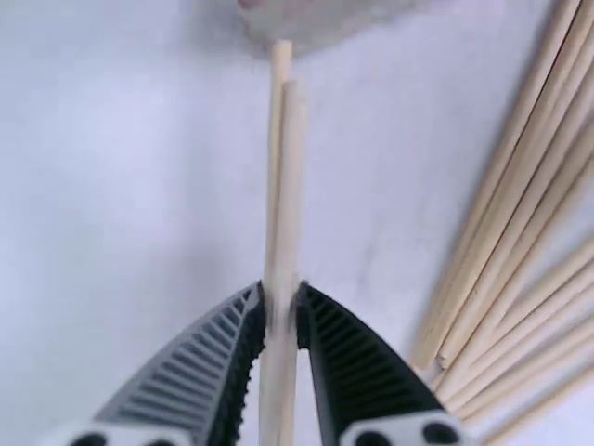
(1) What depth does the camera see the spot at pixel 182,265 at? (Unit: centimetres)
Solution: 19.1 cm.
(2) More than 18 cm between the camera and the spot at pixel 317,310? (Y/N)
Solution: N.
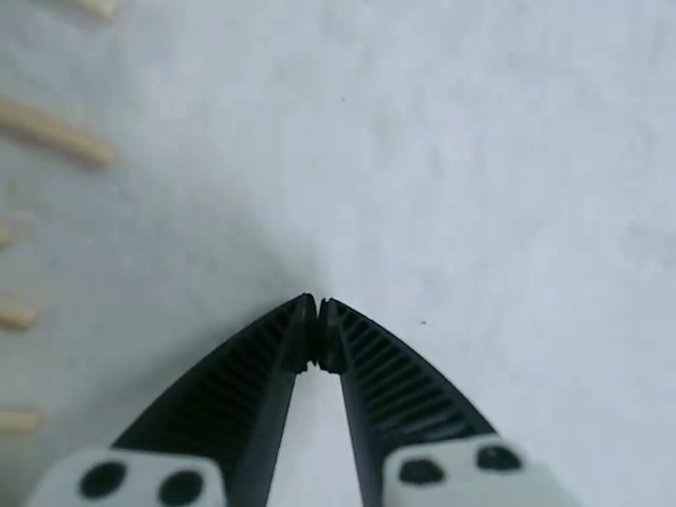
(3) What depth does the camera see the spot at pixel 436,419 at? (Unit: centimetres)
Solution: 9.0 cm.
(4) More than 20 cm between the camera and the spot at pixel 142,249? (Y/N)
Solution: N.
